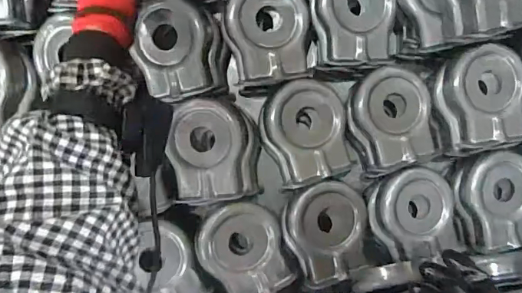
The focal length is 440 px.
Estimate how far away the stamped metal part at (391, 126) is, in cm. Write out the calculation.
Endpoints: (388, 65), (388, 173)
Real span ≈ 13.8 cm
Apparent span = 173 - 65 = 108 px
Depth = focal length * real span / apparent span = 440 * 13.8 / 108 = 56.2 cm
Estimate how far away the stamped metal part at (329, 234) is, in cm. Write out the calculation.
Endpoints: (322, 181), (322, 288)
Real span ≈ 13.4 cm
Apparent span = 288 - 181 = 107 px
Depth = focal length * real span / apparent span = 440 * 13.4 / 107 = 55.1 cm
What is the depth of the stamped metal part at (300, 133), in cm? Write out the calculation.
Endpoints: (291, 81), (319, 181)
Real span ≈ 13.0 cm
Apparent span = sqrt((319 - 291)^2 + (181 - 81)^2) = 104 px
Depth = focal length * real span / apparent span = 440 * 13.0 / 104 = 55.0 cm
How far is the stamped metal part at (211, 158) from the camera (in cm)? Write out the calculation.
Endpoints: (210, 98), (210, 204)
Real span ≈ 13.3 cm
Apparent span = 204 - 98 = 106 px
Depth = focal length * real span / apparent span = 440 * 13.3 / 106 = 55.2 cm
